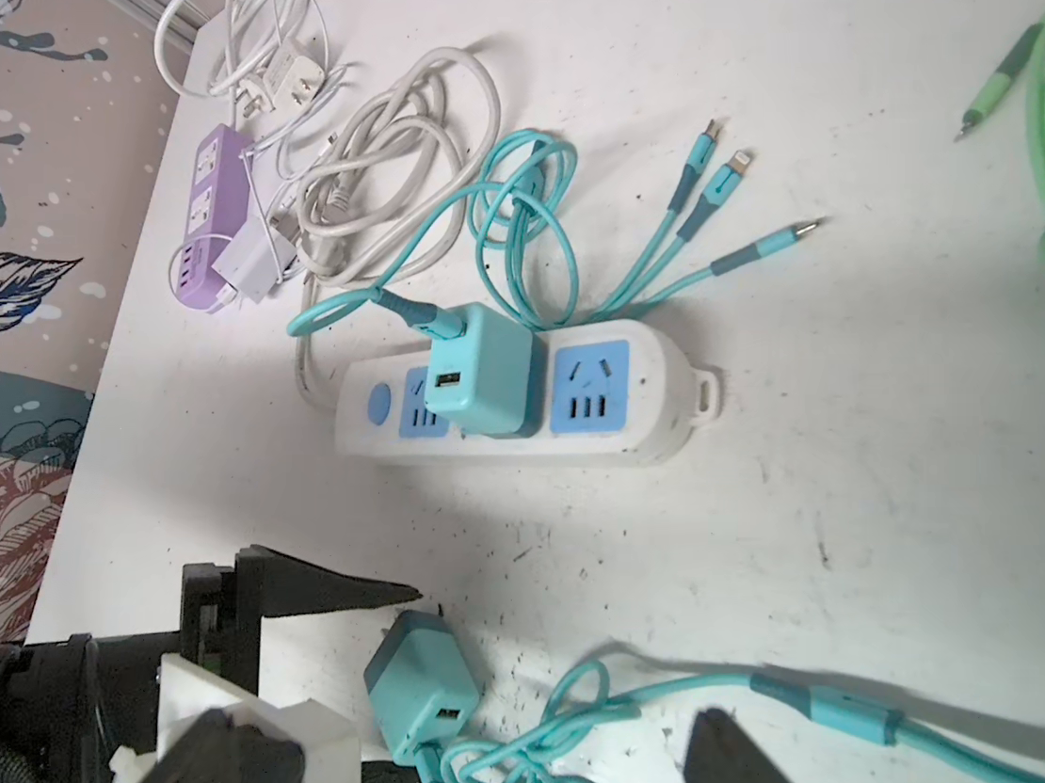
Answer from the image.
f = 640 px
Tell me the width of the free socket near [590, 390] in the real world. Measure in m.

About 0.031 metres.

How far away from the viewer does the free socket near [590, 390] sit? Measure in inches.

About 9.8 inches.

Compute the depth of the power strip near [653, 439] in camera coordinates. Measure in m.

About 0.232 metres.

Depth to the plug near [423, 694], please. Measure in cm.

About 26.3 centimetres.

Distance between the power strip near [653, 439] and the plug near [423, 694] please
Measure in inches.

About 5.4 inches.

